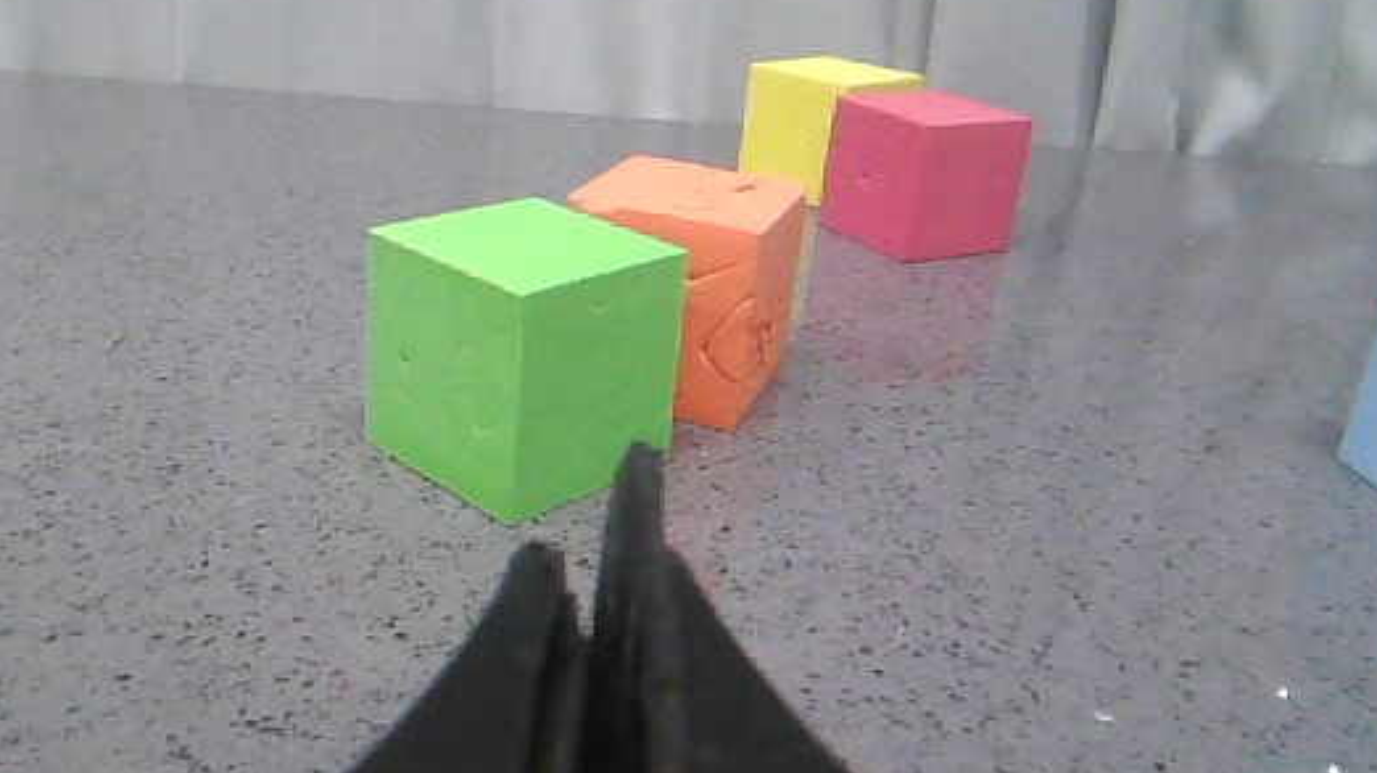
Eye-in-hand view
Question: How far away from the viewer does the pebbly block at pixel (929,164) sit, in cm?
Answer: 52.9 cm

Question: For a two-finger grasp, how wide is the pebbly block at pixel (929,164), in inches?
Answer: 3.3 in

